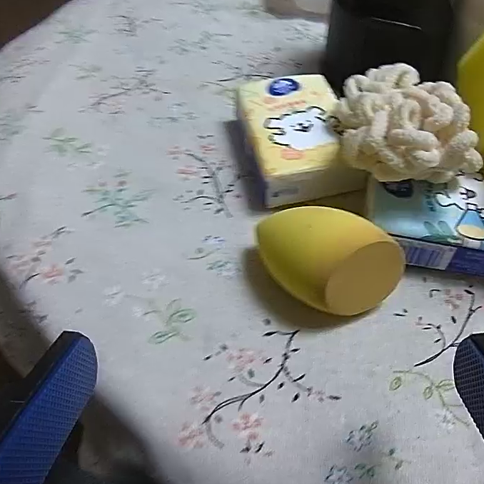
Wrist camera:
the yellow egg-shaped sponge at (335,260) est. width: 3.7 cm.
length estimate for the yellow egg-shaped sponge at (335,260): 5.7 cm.
the yellow egg-shaped sponge at (335,260) vs the black canister at (390,12) closest: The yellow egg-shaped sponge.
which farther the blue tissue pack at (465,225) vs the yellow tissue pack at (283,116): The yellow tissue pack.
